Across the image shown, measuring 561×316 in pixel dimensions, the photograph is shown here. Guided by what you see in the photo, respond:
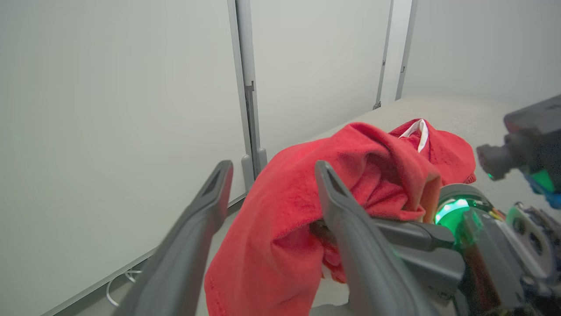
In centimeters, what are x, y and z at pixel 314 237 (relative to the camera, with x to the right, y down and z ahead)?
(1.9, 5.0, 12.4)

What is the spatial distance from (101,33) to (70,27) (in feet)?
0.165

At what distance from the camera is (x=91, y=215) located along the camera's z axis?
1.641ft

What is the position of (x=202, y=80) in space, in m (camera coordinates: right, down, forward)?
(-0.223, -0.205, 0.605)

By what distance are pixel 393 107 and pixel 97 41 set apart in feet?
2.944

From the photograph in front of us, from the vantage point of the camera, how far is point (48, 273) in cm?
46.4

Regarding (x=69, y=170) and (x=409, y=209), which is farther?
(x=69, y=170)

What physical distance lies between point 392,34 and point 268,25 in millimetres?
943

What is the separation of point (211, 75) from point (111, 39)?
0.243 metres

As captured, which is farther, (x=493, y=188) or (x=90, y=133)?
(x=90, y=133)

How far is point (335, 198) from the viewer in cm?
7.7

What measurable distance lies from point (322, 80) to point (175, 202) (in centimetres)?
80.2

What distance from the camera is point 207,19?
56.3 cm

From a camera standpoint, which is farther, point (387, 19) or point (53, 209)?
point (387, 19)

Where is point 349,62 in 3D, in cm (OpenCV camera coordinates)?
(36.6, -47.5, 112.8)

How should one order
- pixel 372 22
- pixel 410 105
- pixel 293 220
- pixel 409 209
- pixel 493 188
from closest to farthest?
1. pixel 293 220
2. pixel 409 209
3. pixel 493 188
4. pixel 410 105
5. pixel 372 22

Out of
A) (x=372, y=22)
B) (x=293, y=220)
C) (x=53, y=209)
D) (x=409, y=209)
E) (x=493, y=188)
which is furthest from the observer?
(x=372, y=22)

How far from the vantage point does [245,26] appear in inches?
25.52

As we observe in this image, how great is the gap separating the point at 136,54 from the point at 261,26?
1.272ft

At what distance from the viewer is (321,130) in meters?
1.136

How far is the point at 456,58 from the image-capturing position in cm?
104.9

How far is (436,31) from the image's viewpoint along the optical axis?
1.070 meters

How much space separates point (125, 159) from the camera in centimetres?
52.1
